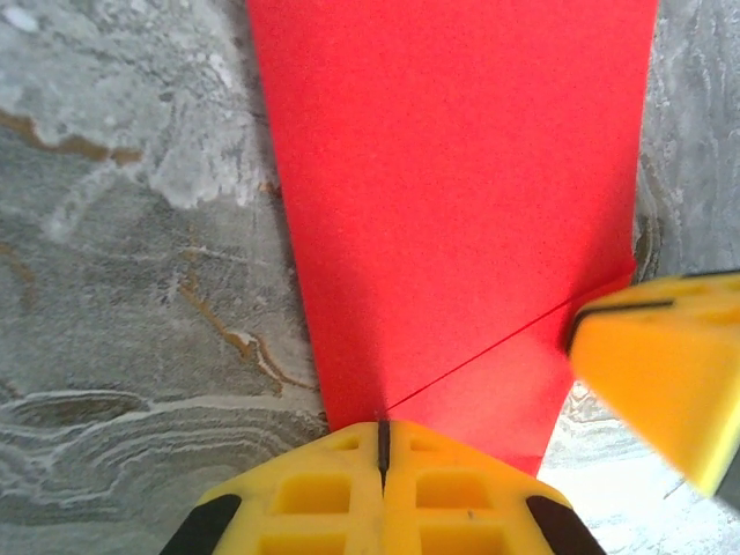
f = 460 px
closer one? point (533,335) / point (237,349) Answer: The nearer one is point (237,349).
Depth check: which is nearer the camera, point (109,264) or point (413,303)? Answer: Point (109,264) is closest.
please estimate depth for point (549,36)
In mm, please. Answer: Roughly 88 millimetres.
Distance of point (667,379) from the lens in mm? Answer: Roughly 94 millimetres from the viewpoint.
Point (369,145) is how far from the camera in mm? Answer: Approximately 75 millimetres.
